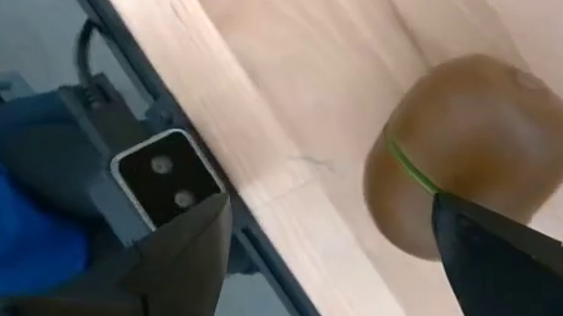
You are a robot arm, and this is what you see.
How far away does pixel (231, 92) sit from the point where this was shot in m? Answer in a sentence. I'd say 0.186 metres.
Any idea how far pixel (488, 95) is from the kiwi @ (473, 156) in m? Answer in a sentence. It's about 0.016 metres.
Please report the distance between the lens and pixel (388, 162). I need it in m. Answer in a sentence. I'd say 0.119 metres.
